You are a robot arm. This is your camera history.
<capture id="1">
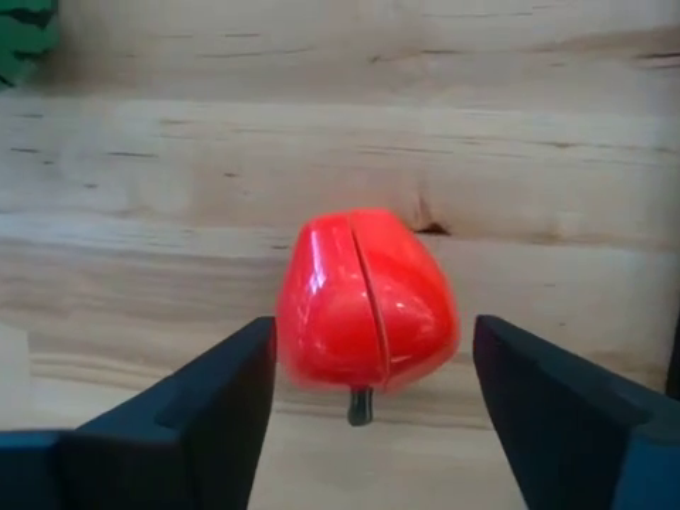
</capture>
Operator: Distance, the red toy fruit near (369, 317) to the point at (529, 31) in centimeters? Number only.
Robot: 11.9
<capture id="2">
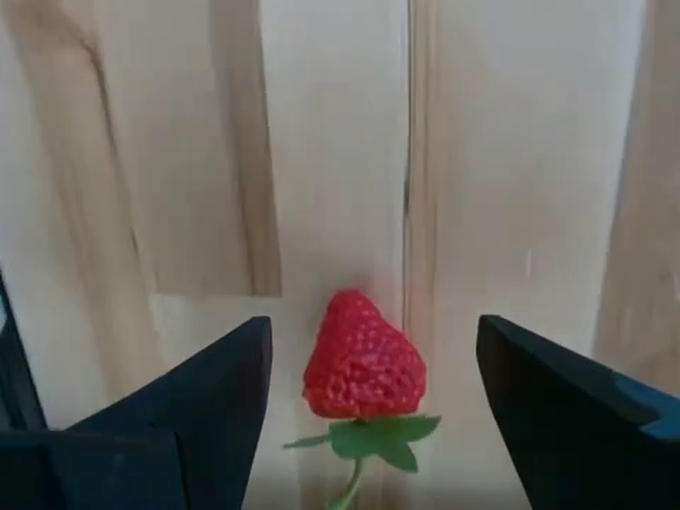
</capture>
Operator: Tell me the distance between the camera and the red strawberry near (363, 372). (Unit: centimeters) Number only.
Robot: 11.4
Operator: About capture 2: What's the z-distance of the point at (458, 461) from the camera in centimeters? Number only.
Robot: 15.4
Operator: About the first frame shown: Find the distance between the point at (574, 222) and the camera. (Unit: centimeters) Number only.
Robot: 17.0
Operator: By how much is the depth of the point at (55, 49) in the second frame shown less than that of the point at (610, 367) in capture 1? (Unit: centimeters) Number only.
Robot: 5.0
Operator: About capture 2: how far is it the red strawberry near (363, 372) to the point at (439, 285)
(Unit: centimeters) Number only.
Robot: 3.6
